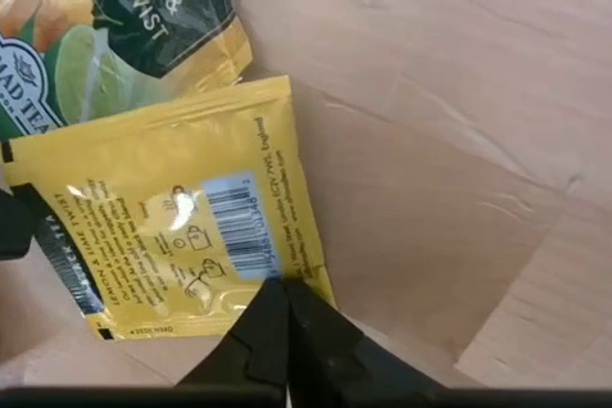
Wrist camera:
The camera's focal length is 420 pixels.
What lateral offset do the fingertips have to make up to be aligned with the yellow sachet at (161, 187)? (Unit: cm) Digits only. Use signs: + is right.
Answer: -3.2
